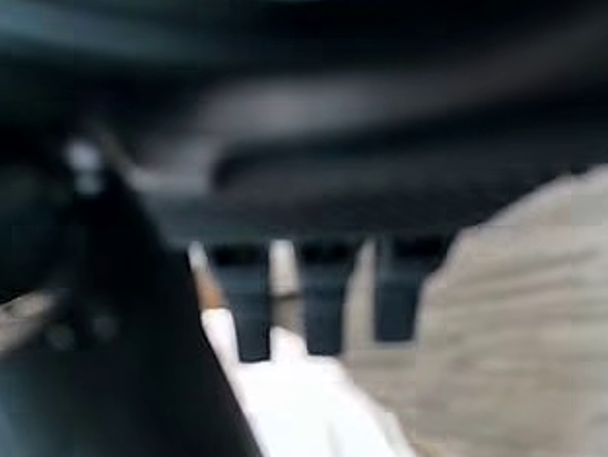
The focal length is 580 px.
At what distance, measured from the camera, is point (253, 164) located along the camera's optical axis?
6.5 centimetres

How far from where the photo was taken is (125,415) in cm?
6.3

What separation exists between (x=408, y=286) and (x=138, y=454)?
0.077 meters

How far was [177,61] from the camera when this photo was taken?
0.058 metres

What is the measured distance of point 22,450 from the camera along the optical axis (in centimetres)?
6.0

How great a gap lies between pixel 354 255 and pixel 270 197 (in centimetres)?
5.6

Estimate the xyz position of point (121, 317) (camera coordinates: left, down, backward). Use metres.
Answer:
(0.020, 0.010, -0.064)

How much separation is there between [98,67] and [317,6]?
0.021 meters

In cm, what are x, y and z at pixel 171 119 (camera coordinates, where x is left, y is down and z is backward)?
(1.3, -1.0, -6.2)

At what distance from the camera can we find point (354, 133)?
6.3 cm

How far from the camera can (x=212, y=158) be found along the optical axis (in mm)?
64

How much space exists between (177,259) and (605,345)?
1.027 metres

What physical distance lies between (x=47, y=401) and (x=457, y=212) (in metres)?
0.054

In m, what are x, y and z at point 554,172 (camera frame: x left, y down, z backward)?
(-0.029, -0.006, -0.069)

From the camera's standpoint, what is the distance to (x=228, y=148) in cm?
6.4

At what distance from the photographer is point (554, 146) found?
66mm

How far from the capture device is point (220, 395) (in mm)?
72
